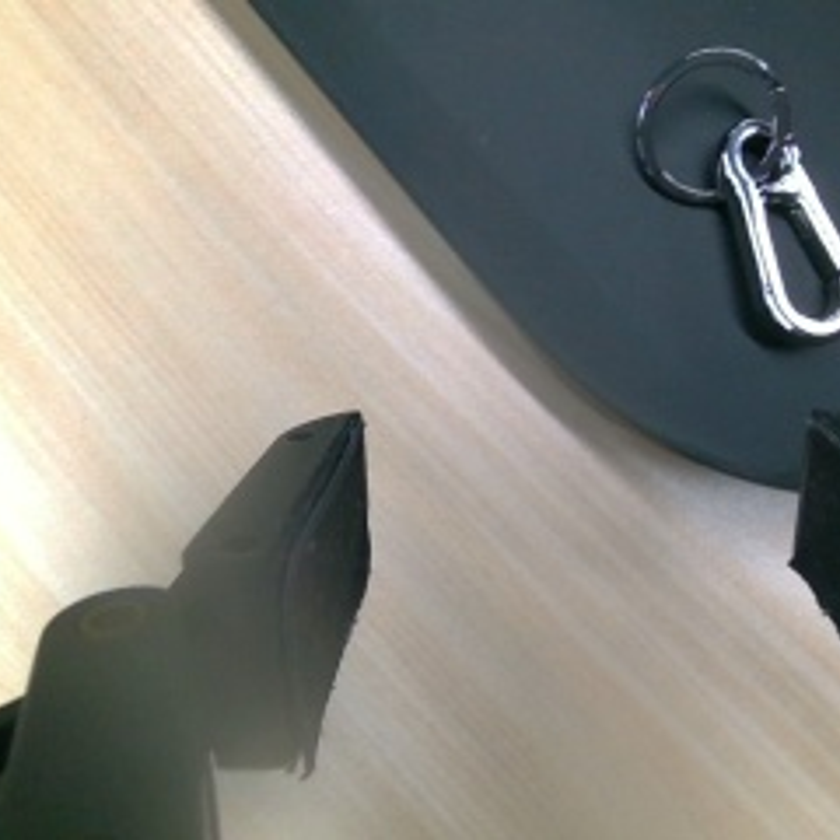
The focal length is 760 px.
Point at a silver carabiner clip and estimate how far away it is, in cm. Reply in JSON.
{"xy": [761, 173], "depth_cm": 16.1}
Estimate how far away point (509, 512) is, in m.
0.17
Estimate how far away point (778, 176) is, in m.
0.16
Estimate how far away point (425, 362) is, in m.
0.17
